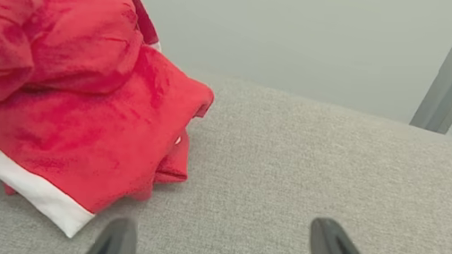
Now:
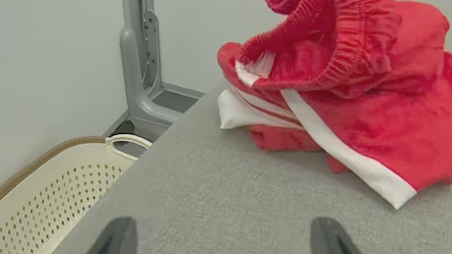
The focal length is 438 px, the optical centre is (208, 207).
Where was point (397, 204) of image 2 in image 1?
[70, 231]
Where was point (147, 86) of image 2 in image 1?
out of view
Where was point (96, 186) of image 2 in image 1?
out of view
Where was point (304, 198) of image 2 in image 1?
out of view
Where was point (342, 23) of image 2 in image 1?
out of view
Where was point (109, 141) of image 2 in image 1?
out of view
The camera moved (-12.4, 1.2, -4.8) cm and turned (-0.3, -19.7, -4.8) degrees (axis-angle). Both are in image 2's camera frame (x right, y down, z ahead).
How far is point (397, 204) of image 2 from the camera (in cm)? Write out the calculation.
Match in image 1: (70, 231)
Lens distortion: small
Without the rotation = (70, 231) rotated by (0.3, 19.7, 4.8) degrees = (223, 223)
Shift in x = 223 - 397 = -174 px
Pixels from centre = 223 - 208 = 15 px
Depth = (focal length · move right - pixels from centre · move ahead) / shift = (438 · (-12.4) - 15 · (-4.8)) / (-174) = (-5431.2 - (-72)) / (-174) = -5359.2 / (-174) = 30.8 cm
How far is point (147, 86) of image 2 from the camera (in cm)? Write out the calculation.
Match in image 1: out of view, so can't triangulate
Depth ≈ 104.2 cm
